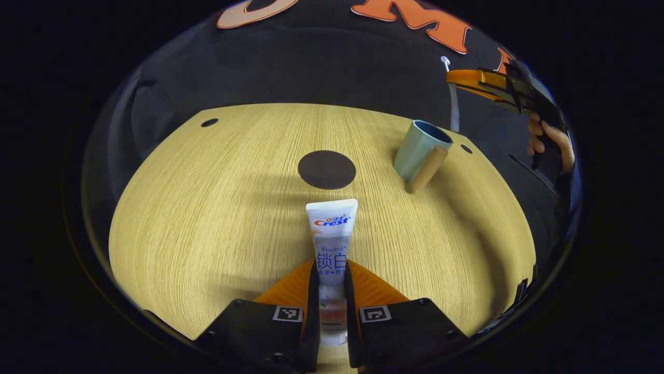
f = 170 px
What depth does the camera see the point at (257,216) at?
193mm
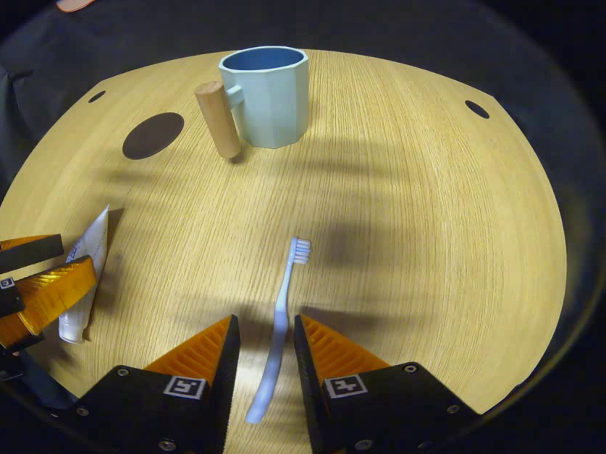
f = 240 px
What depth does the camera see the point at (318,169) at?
234mm
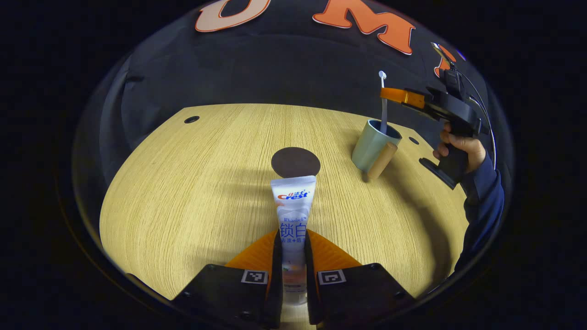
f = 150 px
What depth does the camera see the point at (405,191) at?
290mm
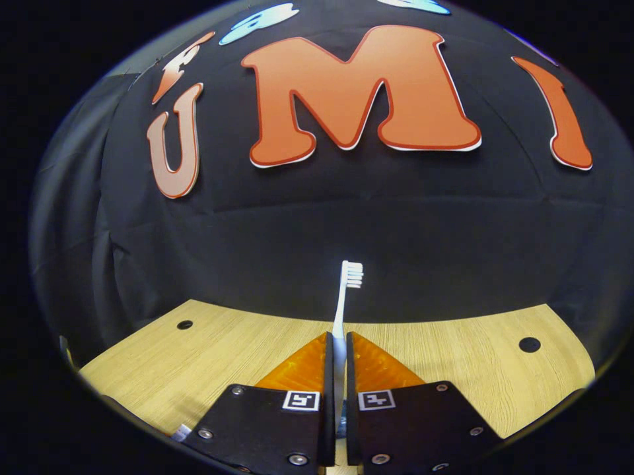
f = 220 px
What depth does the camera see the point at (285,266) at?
428mm
